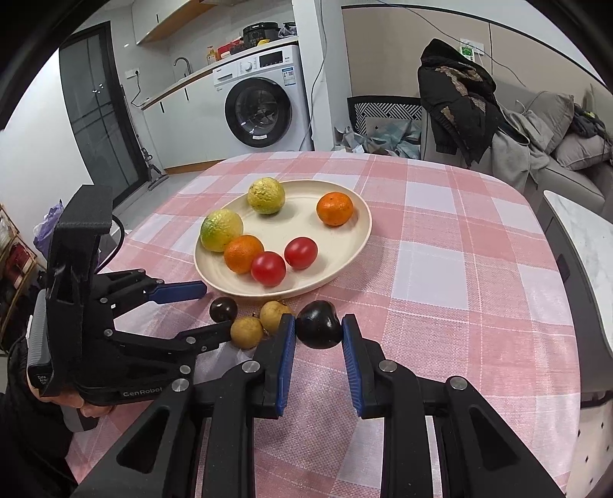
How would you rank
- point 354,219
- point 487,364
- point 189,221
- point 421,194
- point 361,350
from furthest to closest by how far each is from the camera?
point 189,221 → point 421,194 → point 354,219 → point 487,364 → point 361,350

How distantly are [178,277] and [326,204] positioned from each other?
0.194 metres

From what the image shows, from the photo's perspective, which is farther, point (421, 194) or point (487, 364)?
point (421, 194)

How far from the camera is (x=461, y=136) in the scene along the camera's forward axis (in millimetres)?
683

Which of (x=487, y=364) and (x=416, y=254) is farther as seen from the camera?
(x=416, y=254)

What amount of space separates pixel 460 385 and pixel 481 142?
1.018 meters

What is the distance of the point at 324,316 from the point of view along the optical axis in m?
0.114

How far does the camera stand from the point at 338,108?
1.204m

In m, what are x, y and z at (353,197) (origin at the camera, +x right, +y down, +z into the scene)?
(0.042, -0.080, 0.267)

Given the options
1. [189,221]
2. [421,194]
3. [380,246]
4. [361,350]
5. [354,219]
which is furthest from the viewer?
[189,221]

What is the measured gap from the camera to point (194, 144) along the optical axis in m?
1.602

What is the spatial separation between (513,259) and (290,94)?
4.327 feet

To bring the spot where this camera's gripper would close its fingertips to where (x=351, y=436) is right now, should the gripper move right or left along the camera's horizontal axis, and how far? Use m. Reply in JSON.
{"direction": "right", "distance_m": 0.020}

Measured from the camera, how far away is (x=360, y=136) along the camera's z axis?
50.38 inches

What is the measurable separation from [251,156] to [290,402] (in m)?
0.536

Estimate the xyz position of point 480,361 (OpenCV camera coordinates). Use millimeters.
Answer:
(126, 74, 139)

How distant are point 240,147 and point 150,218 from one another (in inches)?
50.85

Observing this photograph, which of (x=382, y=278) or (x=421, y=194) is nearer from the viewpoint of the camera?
(x=382, y=278)

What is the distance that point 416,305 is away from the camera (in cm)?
18.5

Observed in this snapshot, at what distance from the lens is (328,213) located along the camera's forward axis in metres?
0.248

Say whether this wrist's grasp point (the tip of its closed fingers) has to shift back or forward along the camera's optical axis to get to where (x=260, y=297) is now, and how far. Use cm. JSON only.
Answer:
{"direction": "forward", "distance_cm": 5.0}

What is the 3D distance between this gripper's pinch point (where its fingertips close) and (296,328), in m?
0.018

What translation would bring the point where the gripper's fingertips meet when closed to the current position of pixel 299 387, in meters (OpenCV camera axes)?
(-0.014, 0.050, 0.022)

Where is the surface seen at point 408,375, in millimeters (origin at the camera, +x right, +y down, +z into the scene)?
(31, 38, 70)

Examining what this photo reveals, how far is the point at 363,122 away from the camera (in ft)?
4.892

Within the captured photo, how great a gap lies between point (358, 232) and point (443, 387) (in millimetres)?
194

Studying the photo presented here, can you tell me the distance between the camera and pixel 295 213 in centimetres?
29.3
